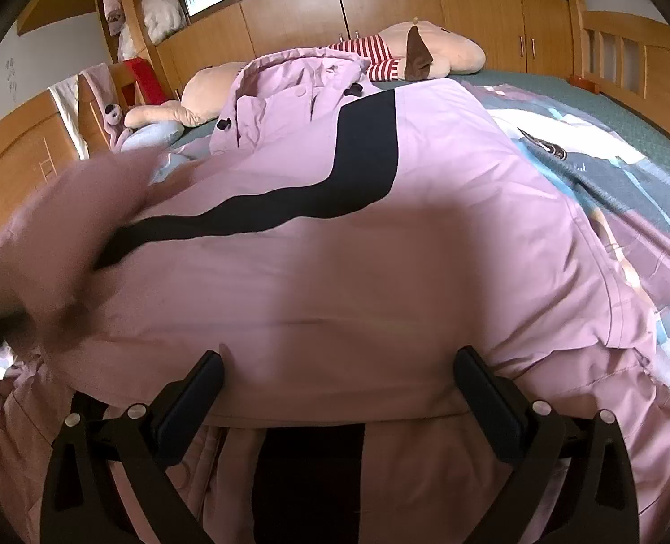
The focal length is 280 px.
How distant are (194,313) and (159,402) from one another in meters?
0.063

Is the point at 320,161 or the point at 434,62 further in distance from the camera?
the point at 434,62

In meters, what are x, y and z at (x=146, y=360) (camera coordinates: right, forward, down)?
(-0.097, 0.113, 0.045)

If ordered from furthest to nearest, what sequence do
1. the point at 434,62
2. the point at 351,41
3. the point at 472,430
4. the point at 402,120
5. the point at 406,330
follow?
the point at 351,41 > the point at 434,62 > the point at 402,120 > the point at 406,330 > the point at 472,430

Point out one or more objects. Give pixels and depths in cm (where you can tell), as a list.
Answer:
- bedsheet [613, 178]
- long beige plush toy [438, 55]: 55.6 cm
- collar [294, 80]: 41.0 cm
- pink jacket [366, 259]: 13.8 cm
- bed [649, 115]

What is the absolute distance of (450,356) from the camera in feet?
0.338

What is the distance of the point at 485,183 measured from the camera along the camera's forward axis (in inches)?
5.47

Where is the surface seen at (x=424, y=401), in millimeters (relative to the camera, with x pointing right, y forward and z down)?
(35, 95, 51)

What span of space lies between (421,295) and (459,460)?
7.5 cm

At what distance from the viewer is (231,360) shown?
0.356ft

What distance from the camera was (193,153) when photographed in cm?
48.8

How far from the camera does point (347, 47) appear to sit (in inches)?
25.72

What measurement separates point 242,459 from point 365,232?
0.125 meters

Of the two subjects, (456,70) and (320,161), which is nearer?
(320,161)

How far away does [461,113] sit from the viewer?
16.5cm

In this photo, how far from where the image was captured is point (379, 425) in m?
0.091

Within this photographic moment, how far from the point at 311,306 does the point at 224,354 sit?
0.148 ft

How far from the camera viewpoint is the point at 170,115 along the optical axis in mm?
716
